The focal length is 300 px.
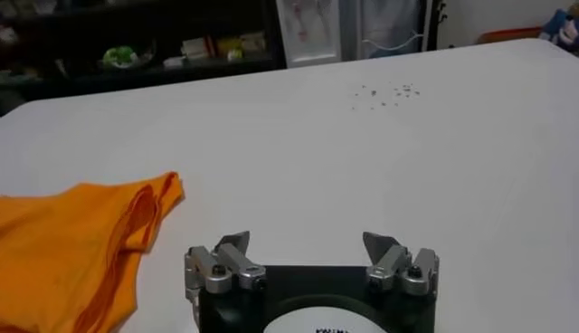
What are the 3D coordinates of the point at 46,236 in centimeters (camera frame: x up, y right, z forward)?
(-8.0, -29.4, 35.5)

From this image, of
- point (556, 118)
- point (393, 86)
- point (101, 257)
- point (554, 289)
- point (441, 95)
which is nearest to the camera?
point (554, 289)

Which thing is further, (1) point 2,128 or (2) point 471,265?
(1) point 2,128

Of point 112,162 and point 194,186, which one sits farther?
point 112,162

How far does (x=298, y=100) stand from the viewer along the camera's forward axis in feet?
1.753

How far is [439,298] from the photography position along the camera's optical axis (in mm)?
242

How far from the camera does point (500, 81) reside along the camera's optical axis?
476mm

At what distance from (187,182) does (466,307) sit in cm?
34.3

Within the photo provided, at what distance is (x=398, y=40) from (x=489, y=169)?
5.536 ft

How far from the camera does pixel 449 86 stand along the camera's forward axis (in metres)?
0.490

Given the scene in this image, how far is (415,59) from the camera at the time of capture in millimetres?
587

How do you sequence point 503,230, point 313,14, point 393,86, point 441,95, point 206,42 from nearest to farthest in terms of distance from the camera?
point 503,230, point 441,95, point 393,86, point 313,14, point 206,42

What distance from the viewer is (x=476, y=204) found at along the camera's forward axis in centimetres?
30.7

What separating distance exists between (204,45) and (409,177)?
5.884 feet

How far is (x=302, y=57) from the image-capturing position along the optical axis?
61.86 inches

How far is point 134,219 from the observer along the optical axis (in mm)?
338

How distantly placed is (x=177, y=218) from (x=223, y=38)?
5.675 feet

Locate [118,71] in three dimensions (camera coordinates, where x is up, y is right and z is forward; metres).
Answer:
(0.606, -1.078, 1.844)

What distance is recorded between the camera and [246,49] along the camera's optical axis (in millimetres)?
1776

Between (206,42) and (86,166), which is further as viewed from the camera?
(206,42)

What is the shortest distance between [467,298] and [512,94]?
353mm

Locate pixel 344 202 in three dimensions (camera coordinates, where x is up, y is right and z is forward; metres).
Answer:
(-0.036, 0.058, 0.337)

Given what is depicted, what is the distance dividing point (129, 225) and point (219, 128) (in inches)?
8.92
